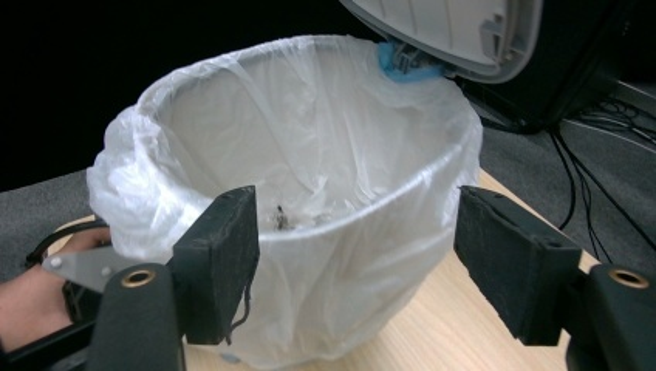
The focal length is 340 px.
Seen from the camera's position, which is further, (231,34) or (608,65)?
(608,65)

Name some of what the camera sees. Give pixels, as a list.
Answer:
- bin [310, 224]

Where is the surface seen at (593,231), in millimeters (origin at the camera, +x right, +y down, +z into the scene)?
(1015, 176, 1274)

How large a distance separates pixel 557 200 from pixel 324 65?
1.447 m

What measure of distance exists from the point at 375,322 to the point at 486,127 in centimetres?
167.3

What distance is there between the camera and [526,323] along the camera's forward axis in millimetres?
71

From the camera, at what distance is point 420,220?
0.628ft

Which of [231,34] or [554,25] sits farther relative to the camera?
[554,25]

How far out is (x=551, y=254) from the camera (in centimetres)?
6.6

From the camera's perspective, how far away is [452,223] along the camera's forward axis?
207mm

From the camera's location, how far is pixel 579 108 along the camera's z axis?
5.615ft

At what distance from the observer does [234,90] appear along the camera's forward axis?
28.3 cm

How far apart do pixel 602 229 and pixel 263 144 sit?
147.9 centimetres

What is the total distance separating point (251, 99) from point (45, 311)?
0.233 m

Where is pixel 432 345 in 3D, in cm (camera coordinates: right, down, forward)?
(11.0, 16.9, 35.2)

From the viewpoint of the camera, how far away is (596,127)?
5.706 ft

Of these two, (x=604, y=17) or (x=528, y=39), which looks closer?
(x=528, y=39)

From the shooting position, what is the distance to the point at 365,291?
0.211m
